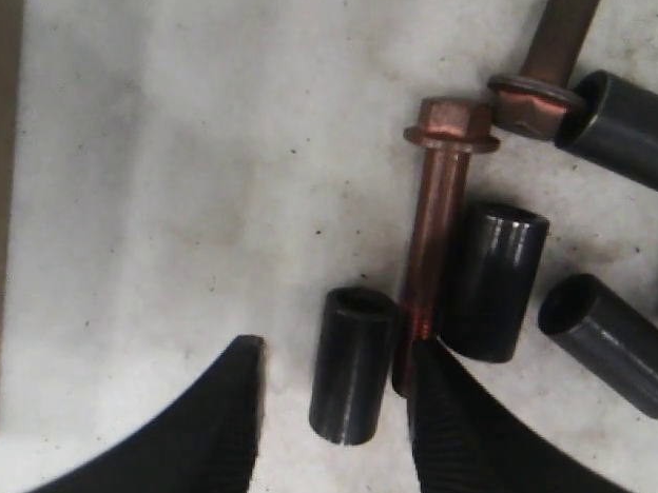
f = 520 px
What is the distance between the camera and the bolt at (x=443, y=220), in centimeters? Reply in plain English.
The distance between the lens and the bolt at (x=443, y=220) is 11.6 centimeters.
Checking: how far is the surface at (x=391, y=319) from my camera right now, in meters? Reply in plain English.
The camera sees the surface at (x=391, y=319) at a depth of 0.122 meters.
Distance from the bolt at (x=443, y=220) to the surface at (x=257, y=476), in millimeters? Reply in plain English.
The actual distance between the surface at (x=257, y=476) and the bolt at (x=443, y=220) is close to 93 millimeters.
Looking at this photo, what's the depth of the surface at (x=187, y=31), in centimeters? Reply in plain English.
The depth of the surface at (x=187, y=31) is 11.7 centimeters.
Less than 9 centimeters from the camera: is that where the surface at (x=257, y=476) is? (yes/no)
No.
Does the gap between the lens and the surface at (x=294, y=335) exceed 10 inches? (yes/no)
No.
